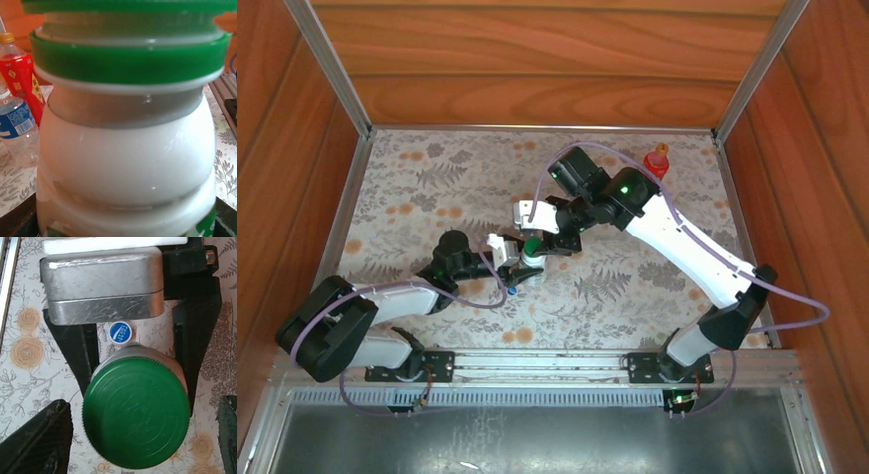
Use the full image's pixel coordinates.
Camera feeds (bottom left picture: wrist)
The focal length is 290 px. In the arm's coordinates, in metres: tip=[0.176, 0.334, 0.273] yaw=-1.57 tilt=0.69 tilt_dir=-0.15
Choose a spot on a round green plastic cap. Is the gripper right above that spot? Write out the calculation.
Round green plastic cap: at (135, 416)
Where the gripper would land: (143, 408)
Error right in the image: about -0.002 m
Error up in the image: about -0.002 m
Image right, in the arm's axes = (cos(yaw), sin(yaw)) = (cos(-1.57), sin(-1.57)) = (0.001, -1.000)
Image up, in the arm's axes = (-sin(yaw), cos(yaw)) = (1.000, 0.001)
Move = error right * image right + error up * image up = -0.002 * (0.001, -1.000) + (-0.002) * (1.000, 0.001) = (-0.002, 0.002) m
New position = tip + move = (0.176, 0.334) + (-0.002, 0.002) = (0.174, 0.336) m
Distance to move = sqrt((-0.002)^2 + 0.002^2) = 0.003 m
Lined up (within 0.02 m)? 0.003 < 0.02, so yes
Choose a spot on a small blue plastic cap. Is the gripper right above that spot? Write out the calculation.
Small blue plastic cap: at (120, 330)
Where the gripper would land: (143, 408)
Error right in the image: about 0.003 m
Error up in the image: about 0.067 m
Image right, in the arm's axes = (cos(yaw), sin(yaw)) = (cos(-1.57), sin(-1.57)) = (0.001, -1.000)
Image up, in the arm's axes = (-sin(yaw), cos(yaw)) = (1.000, 0.001)
Move = error right * image right + error up * image up = 0.003 * (0.001, -1.000) + 0.067 * (1.000, 0.001) = (0.067, -0.003) m
New position = tip + move = (0.176, 0.334) + (0.067, -0.003) = (0.243, 0.331) m
Distance to move = sqrt(0.067^2 + (-0.003)^2) = 0.067 m
Lined up (within 0.02 m)? 0.067 >= 0.02, so no
